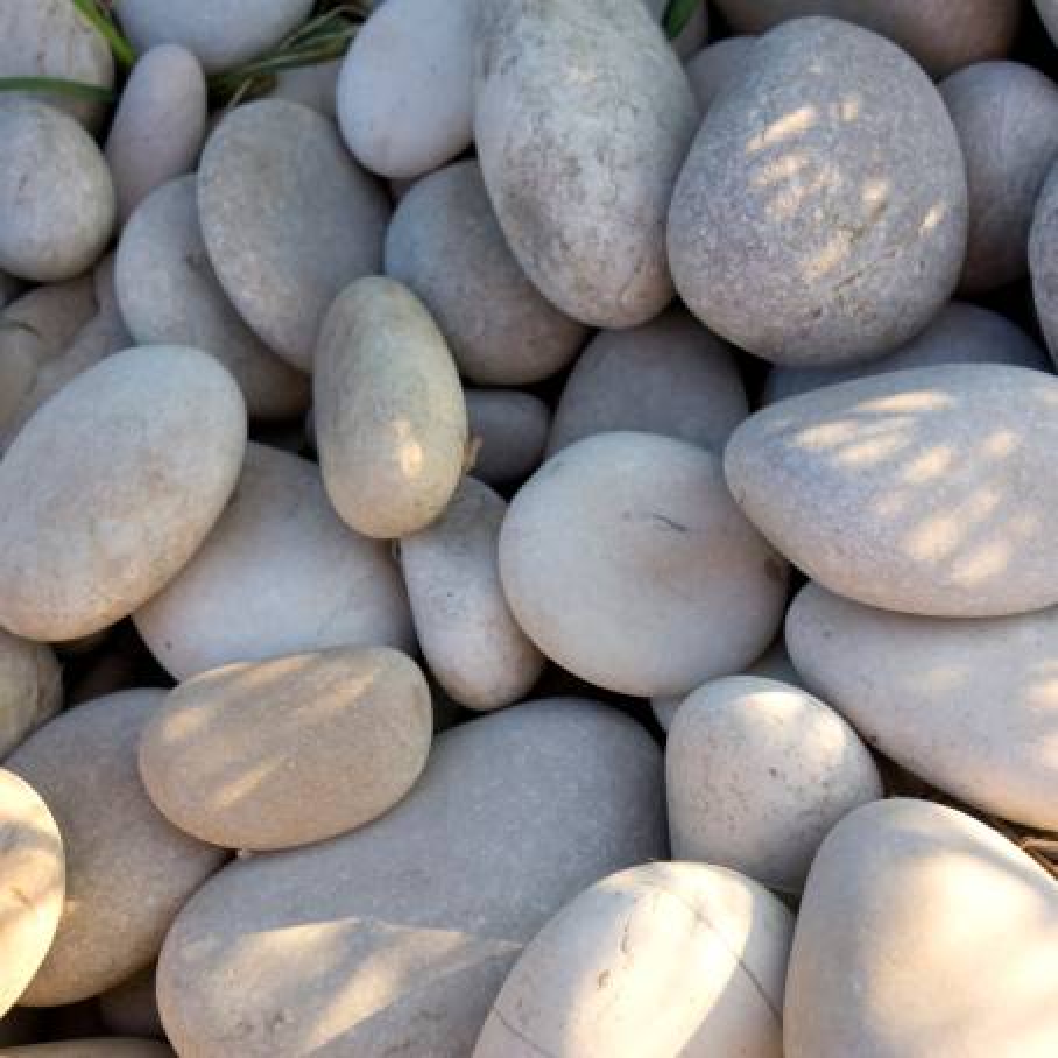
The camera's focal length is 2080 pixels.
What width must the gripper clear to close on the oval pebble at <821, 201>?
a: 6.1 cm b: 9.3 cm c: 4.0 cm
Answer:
a: 6.1 cm
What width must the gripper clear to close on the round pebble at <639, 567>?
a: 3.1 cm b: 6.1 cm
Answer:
b: 6.1 cm
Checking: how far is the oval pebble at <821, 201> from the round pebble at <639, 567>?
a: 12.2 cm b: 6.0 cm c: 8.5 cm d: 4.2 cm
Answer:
c: 8.5 cm
